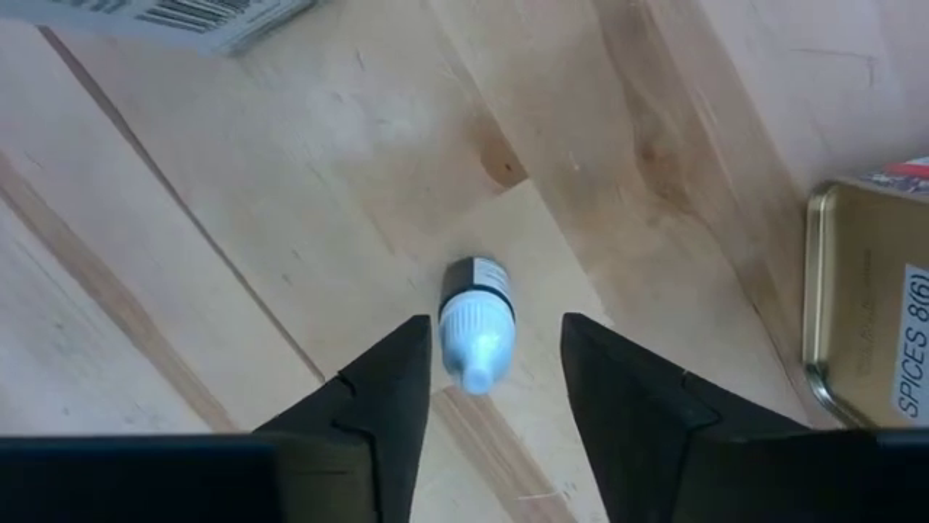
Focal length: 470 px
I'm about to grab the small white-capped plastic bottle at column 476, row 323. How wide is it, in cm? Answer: roughly 1.7 cm
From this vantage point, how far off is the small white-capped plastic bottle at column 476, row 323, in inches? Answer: Looks like 3.9 in.
